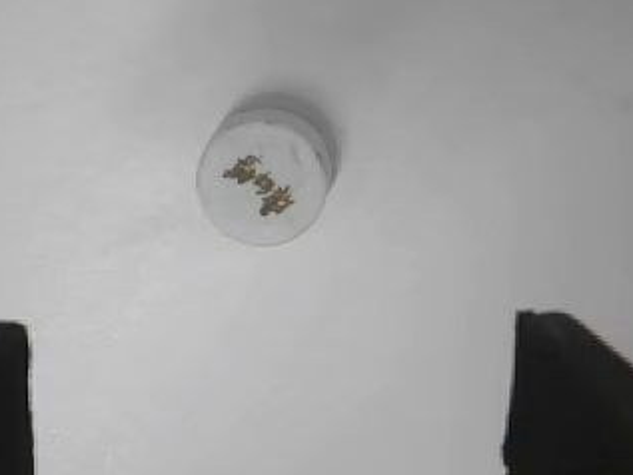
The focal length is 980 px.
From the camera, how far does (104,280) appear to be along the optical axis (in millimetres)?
225

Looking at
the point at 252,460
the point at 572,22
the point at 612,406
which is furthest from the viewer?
the point at 252,460

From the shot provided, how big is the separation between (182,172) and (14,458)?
11.2cm

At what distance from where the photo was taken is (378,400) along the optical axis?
8.99 inches

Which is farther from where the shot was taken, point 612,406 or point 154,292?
point 154,292

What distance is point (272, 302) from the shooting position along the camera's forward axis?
224 mm

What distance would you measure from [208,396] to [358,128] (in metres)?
0.073

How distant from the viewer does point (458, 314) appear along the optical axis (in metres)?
0.221

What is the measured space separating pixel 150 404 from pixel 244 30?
0.091m

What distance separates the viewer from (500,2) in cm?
20.0

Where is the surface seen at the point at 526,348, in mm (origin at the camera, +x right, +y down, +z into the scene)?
(24, 13, 114)

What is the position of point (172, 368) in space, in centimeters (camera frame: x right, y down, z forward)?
(-3.4, 3.1, 23.0)

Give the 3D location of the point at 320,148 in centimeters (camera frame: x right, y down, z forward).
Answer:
(0.1, -1.9, 20.4)

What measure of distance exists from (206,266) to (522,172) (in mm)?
73

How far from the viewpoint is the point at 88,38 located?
8.23 inches

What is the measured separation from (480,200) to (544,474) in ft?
0.357

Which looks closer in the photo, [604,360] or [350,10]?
[604,360]

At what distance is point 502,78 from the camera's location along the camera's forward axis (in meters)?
0.205

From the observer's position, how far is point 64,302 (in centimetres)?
22.7

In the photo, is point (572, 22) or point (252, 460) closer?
point (572, 22)

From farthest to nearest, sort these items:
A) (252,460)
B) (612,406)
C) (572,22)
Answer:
(252,460), (572,22), (612,406)

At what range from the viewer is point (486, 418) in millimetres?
227

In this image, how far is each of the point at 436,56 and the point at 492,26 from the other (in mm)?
13
